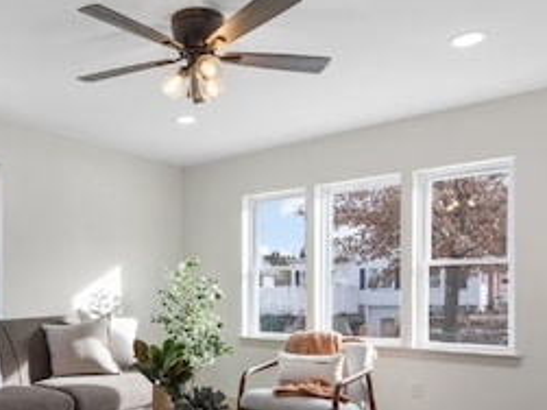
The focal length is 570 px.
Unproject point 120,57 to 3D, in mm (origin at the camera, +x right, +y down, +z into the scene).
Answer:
(-865, -798, 3207)

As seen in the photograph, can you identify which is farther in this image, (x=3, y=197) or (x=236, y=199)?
(x=236, y=199)

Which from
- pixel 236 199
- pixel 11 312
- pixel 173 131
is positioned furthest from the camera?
pixel 236 199

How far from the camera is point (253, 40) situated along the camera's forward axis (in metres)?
3.10

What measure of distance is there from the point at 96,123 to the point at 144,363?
2.33 metres

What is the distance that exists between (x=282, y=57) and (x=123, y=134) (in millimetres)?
2382

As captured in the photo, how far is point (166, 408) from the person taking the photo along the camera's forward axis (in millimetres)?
2618

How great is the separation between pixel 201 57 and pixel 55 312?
2.63 meters

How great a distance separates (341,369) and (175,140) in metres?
2.32

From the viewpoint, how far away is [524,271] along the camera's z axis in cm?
418

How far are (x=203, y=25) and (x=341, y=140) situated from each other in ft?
8.33

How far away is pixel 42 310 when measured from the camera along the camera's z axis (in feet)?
13.8

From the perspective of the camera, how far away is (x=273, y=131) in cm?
484

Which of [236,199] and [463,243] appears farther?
[236,199]

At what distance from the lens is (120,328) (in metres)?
4.11

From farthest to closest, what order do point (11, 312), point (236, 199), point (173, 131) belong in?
point (236, 199), point (173, 131), point (11, 312)

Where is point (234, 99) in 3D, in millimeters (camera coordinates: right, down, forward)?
(-305, -682, 4014)

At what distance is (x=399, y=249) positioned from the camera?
15.2ft

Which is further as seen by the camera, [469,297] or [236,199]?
[236,199]

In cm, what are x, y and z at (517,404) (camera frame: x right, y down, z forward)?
(157, 135, 405)

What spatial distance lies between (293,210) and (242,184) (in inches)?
22.0

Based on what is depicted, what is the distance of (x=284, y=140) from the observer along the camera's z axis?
513 cm

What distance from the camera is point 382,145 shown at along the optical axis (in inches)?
189
